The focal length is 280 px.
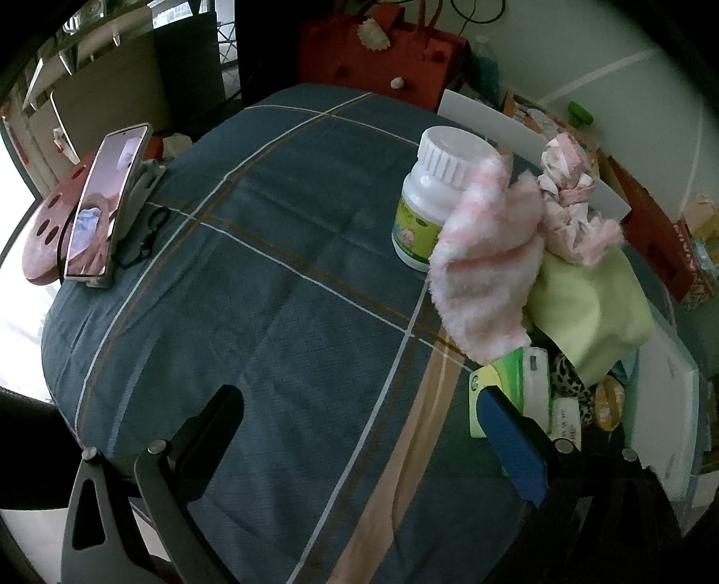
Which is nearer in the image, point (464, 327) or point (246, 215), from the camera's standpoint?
point (464, 327)

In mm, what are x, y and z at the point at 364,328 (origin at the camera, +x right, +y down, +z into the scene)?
(4, 12, 180)

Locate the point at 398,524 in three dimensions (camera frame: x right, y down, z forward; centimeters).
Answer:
(2.4, 13.0, 12.8)

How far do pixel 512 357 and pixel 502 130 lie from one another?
1.347 feet

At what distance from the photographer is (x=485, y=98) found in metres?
0.37

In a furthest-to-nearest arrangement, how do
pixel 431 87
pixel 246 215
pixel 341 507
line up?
pixel 431 87
pixel 246 215
pixel 341 507

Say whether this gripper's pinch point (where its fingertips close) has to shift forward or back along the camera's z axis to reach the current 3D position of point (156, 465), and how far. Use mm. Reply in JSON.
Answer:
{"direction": "back", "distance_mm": 78}

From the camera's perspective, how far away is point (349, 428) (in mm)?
153

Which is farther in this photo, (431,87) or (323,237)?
(431,87)

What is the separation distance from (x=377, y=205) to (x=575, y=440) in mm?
226

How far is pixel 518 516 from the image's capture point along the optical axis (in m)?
0.13

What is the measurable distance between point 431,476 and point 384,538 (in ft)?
0.16

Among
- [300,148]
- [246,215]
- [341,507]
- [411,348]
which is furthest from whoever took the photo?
[300,148]

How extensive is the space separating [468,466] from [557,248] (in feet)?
0.48

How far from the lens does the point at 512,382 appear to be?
0.12 metres

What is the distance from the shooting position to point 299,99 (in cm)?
30.9

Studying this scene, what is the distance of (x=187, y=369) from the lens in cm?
15.2

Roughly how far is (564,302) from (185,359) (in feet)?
0.80

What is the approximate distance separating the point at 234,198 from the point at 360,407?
195 mm

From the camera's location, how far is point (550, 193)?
13.2cm

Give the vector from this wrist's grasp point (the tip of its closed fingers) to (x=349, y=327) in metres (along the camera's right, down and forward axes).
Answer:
(-0.005, -0.023, 0.049)

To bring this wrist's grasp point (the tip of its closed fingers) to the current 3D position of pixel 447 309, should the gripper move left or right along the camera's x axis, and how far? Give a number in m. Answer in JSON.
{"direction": "right", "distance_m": 0.049}

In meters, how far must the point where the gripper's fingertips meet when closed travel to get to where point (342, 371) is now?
0.04

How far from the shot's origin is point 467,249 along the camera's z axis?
0.12 metres

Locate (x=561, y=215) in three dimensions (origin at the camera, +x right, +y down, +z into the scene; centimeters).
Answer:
(12.1, -5.6, 12.5)

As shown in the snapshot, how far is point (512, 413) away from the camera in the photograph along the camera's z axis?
0.268ft

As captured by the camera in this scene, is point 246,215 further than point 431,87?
No
